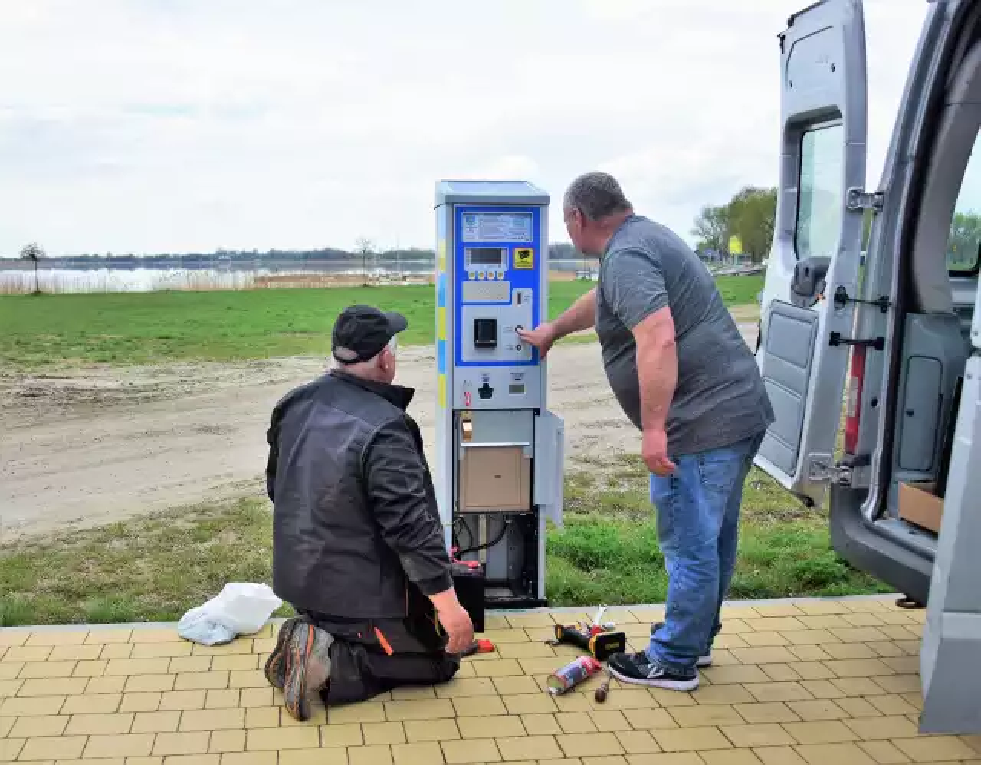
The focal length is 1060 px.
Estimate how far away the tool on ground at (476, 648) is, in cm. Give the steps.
Opposite edges: (462, 652), (494, 648)
Real size ≈ 14.7 cm
Size in pixels = √((494 - 462)² + (652 - 648)²) = 32 px
Depth = focal length · real size / size in pixels = 1060 · 14.7 / 32 = 486.9 cm
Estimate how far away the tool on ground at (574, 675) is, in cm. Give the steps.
Opposite edges: (548, 691), (597, 660)
Real size ≈ 24.4 cm
Size in pixels = √((597 - 548)² + (691 - 660)²) = 58 px
Depth = focal length · real size / size in pixels = 1060 · 24.4 / 58 = 445.9 cm
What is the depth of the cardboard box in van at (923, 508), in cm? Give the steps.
Opposite edges: (927, 483), (927, 531)
Real size ≈ 20.0 cm
Size in pixels = 531 - 483 = 48 px
Depth = focal length · real size / size in pixels = 1060 · 20.0 / 48 = 441.7 cm
